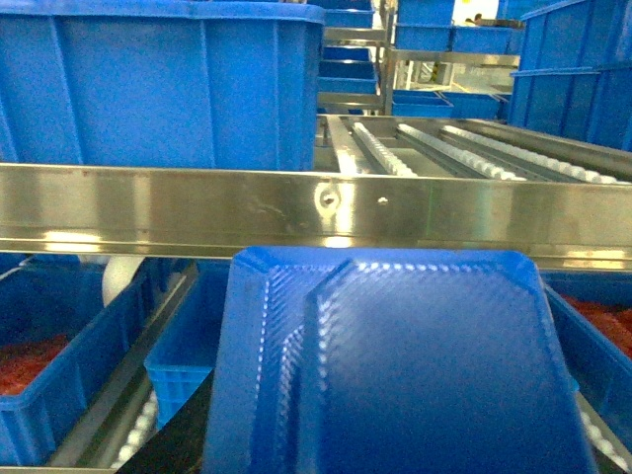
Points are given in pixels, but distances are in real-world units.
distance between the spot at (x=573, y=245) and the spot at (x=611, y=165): 37.9cm
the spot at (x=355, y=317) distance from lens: 6.8cm
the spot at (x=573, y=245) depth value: 44.0cm
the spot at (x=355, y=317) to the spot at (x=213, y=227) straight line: 36.1cm
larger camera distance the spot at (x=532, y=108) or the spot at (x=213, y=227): the spot at (x=532, y=108)
